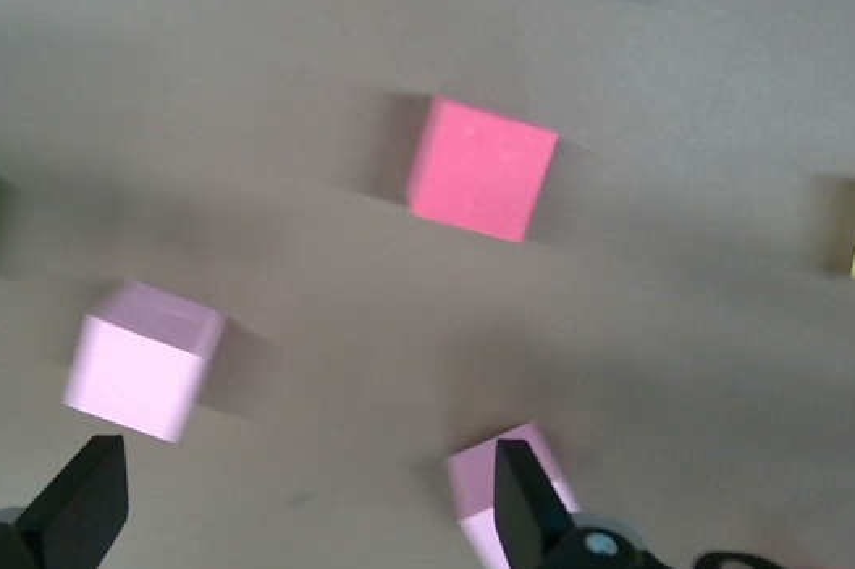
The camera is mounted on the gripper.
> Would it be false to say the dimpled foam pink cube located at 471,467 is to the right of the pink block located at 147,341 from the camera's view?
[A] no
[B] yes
[A] no
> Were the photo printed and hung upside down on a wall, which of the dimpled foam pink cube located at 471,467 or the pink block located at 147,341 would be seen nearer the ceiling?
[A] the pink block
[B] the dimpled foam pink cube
[B] the dimpled foam pink cube
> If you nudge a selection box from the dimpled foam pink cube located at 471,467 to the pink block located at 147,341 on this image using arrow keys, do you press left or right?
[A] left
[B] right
[A] left
